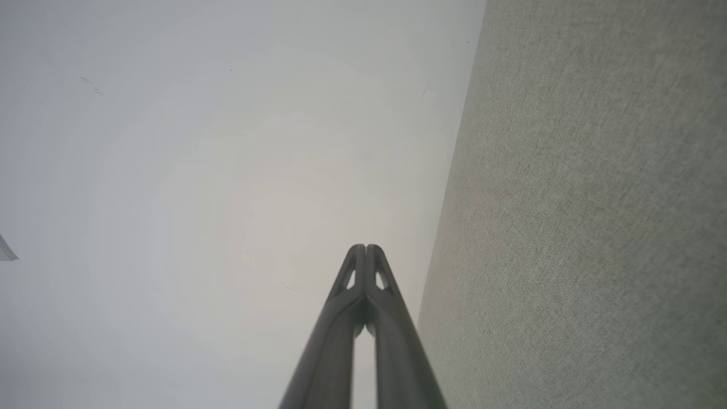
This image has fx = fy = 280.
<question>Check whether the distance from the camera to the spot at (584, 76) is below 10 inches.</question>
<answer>yep</answer>
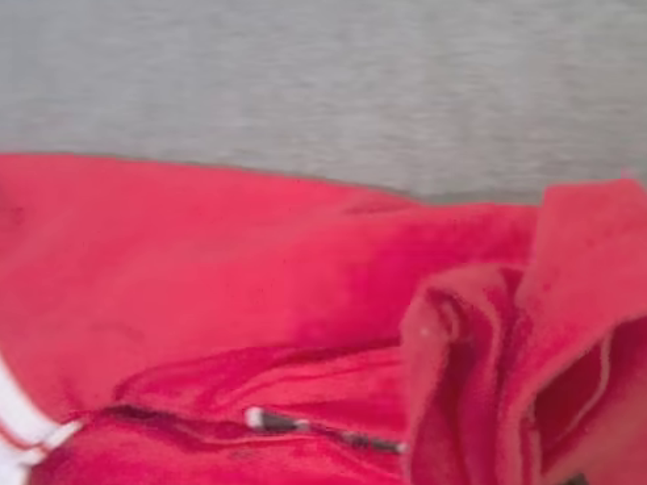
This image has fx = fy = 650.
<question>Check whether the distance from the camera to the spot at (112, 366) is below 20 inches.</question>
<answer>yep</answer>
